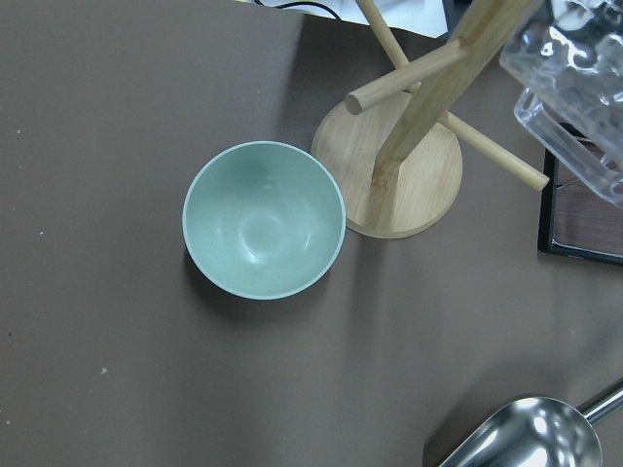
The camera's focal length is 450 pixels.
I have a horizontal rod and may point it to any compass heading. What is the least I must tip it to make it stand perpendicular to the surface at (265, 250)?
89 deg
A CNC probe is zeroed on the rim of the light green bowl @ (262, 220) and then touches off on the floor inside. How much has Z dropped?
4.8 centimetres
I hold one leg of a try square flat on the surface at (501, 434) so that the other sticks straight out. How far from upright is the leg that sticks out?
9 deg
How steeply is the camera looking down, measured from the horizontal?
80 deg
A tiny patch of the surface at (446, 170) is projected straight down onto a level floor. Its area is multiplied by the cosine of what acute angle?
3 deg
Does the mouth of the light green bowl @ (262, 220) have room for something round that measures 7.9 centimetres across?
Yes
